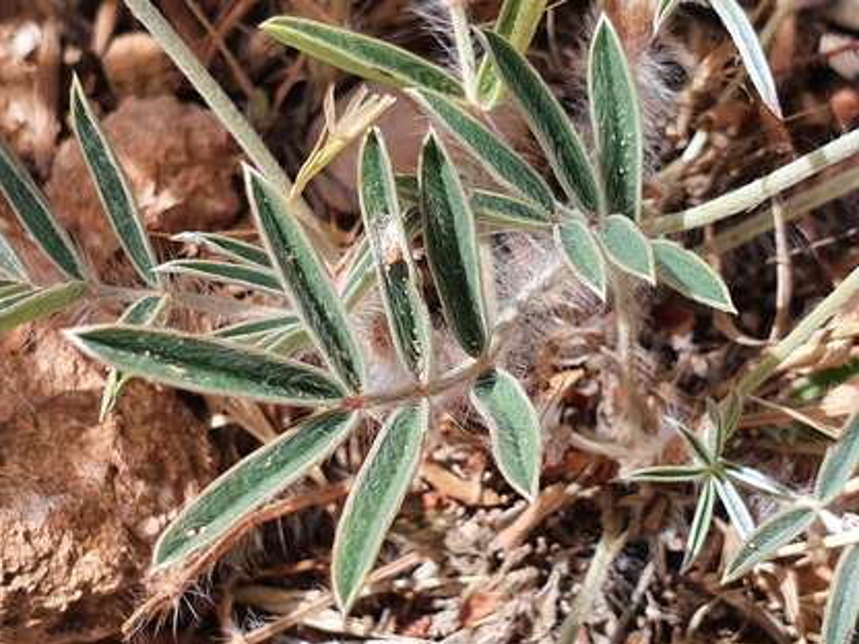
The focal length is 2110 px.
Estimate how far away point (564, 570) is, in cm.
17.5
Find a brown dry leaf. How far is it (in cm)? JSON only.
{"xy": [453, 486], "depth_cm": 17.7}
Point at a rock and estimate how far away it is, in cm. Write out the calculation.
Location: (155, 176)
Edges: (62, 221), (230, 139)
Span in the image = sqrt((230 - 62)^2 + (221 - 139)^2) = 187 px
Actual span ≈ 1.6 cm
Depth = focal length * actual span / span in the image = 2110 * 1.6 / 187 = 18.1 cm
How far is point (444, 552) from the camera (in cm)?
17.8
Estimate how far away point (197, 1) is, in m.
0.190
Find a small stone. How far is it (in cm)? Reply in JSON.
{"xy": [139, 67], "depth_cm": 19.0}
